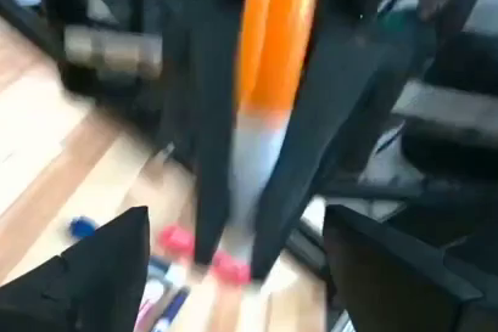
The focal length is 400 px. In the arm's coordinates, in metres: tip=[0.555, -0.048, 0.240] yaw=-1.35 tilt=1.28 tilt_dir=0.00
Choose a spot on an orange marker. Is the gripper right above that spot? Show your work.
Orange marker: pixel (275, 33)
Going straight down, the gripper lands at: (241, 225)
Error right in the image: about -0.025 m, after correcting for the viewing angle (in raw pixels, the point is right of the landing spot)
Error up in the image: about 0.011 m
Image right, in the arm's axes = (cos(yaw), sin(yaw)) = (cos(-1.35), sin(-1.35)) = (0.219, -0.976)
Image up, in the arm's axes = (-sin(yaw), cos(yaw)) = (0.976, 0.219)
Move = error right * image right + error up * image up = -0.025 * (0.219, -0.976) + 0.011 * (0.976, 0.219) = (0.005, 0.027) m
Target = tip + move = (0.555, -0.048) + (0.005, 0.027) = (0.560, -0.021) m
Distance to move = sqrt(0.005^2 + 0.027^2) = 0.027 m
Lined up (within 0.02 m)? 0.027 >= 0.02, so no
